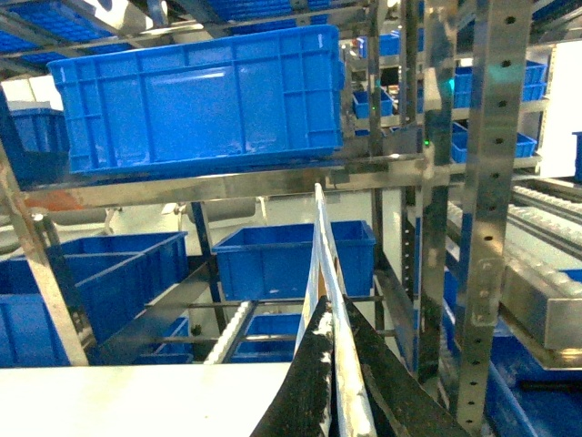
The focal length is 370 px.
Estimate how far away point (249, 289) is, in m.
1.04
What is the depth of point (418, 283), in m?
0.58
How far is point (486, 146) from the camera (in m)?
0.50
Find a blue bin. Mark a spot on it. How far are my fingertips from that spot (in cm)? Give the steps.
Where the fingertips would meet: pixel (334, 308), depth ≈ 10.0 cm
Blue bin: pixel (249, 99), depth ≈ 49.3 cm
Ahead = object depth - fingertip depth = 49.3 - 10.0 = 39.3 cm
Right of the fingertips ≈ -8.1 cm
Down from the fingertips ≈ -19.3 cm
Straight-line distance = √(ahead² + right² + down²) = √(39.3² + (-8.1)² + (-19.3)²) = 44.5 cm
